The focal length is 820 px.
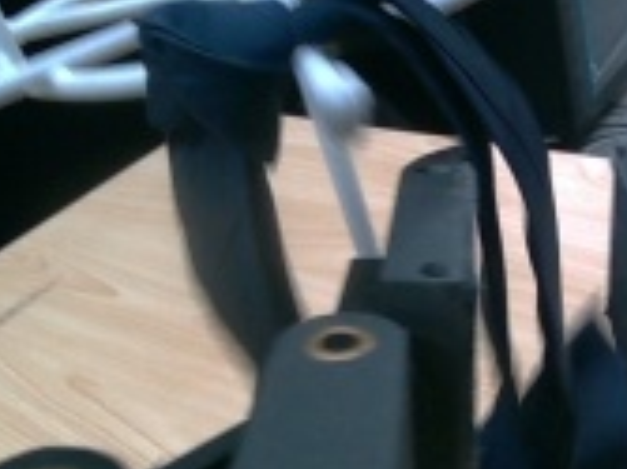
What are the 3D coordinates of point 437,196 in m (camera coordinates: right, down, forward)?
(0.014, -0.004, 0.089)

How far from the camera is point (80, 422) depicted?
0.396 meters

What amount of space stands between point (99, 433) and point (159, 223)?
0.173 m

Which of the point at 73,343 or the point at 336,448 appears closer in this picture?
the point at 336,448

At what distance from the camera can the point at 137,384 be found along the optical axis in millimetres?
404

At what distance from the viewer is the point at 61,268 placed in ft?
1.709

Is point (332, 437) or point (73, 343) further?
point (73, 343)

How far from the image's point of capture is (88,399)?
0.408m

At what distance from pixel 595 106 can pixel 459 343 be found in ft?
5.474

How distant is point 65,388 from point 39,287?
10.7cm

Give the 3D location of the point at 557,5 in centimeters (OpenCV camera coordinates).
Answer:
(43.2, -40.8, 138.0)

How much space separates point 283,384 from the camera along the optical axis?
0.067 m

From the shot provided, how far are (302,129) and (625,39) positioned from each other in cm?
134.8

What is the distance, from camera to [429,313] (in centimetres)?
7.6

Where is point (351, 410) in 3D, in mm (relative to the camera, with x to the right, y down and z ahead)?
(3, 13, 63)

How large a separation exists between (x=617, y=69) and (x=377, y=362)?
1.781 metres

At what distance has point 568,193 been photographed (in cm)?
41.6

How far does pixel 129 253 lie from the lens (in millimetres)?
510

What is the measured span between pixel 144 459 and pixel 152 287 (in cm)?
12.9

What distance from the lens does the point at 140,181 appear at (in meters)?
0.588
